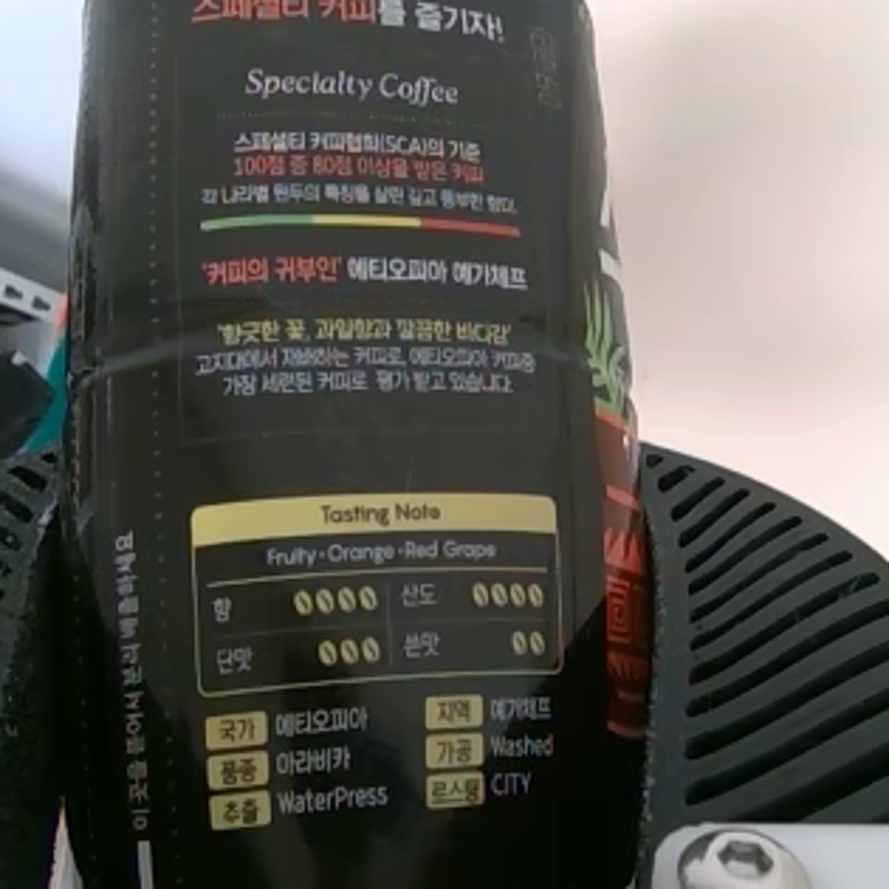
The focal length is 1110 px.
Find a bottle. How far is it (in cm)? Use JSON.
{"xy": [359, 611], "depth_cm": 9.1}
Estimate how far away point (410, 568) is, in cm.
9.2
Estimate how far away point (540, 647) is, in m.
0.095
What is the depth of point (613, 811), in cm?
9.6
